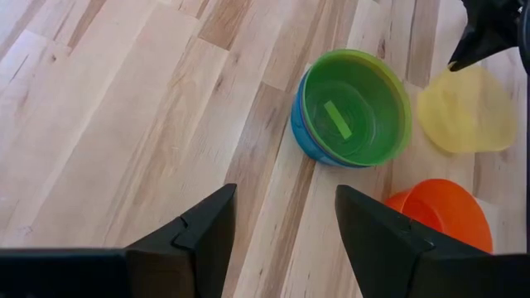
The lime green bowl seen at (356,103) stays where it is. Does the orange bowl seen at (439,204) need to be moved left or right to reach it? left
Measured from the orange bowl seen at (439,204), is the lime green bowl seen at (356,103) up or down in the camera frame? up
